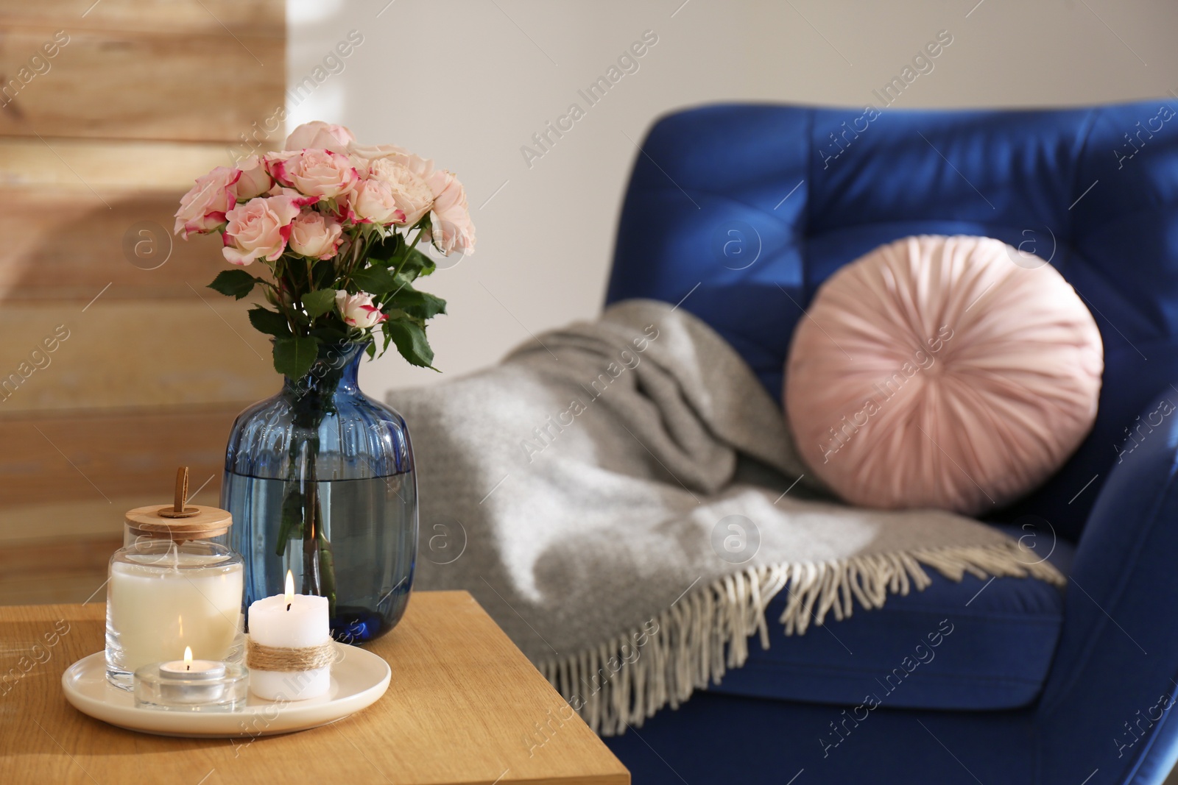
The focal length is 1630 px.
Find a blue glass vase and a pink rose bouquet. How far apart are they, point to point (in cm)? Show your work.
Blue glass vase: at (325, 496), depth ≈ 137.8 cm
Pink rose bouquet: at (333, 241), depth ≈ 133.0 cm
Difference across the image ≈ 21.2 cm
Depth difference = 137.8 - 133.0 = 4.8 cm
Straight-line distance = √(difference across the image² + depth difference²) = √(21.2² + 4.8²) = 21.7 cm
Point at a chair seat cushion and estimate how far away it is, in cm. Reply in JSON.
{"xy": [922, 647], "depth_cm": 177.7}
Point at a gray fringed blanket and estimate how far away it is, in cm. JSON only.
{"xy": [653, 512], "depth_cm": 201.9}
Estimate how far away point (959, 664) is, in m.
1.776
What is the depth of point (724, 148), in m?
2.422
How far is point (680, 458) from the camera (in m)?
2.170
